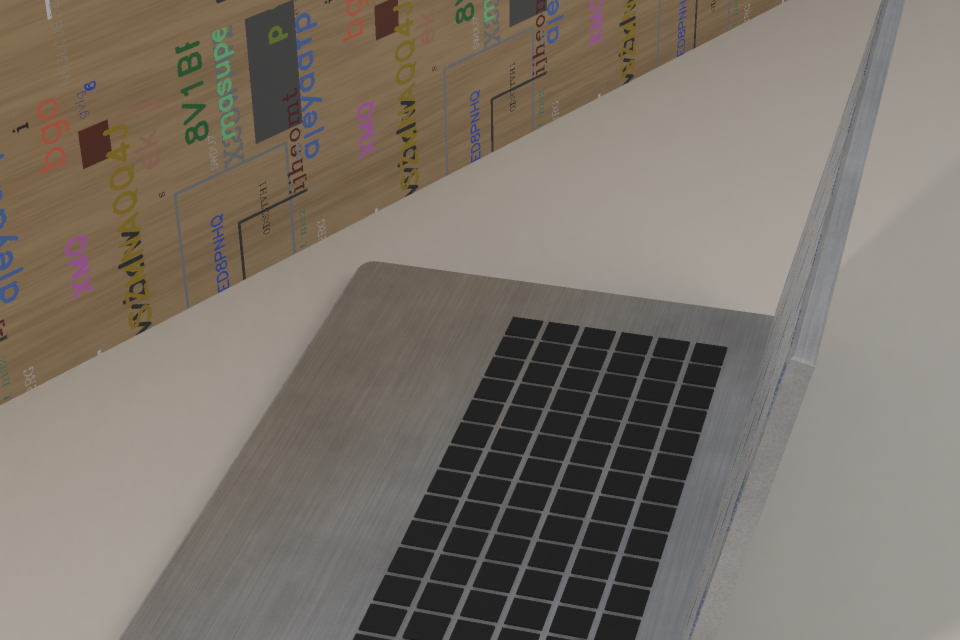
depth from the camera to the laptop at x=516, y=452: 0.890 metres
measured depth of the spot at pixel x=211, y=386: 0.960 metres
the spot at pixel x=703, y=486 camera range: 0.867 metres
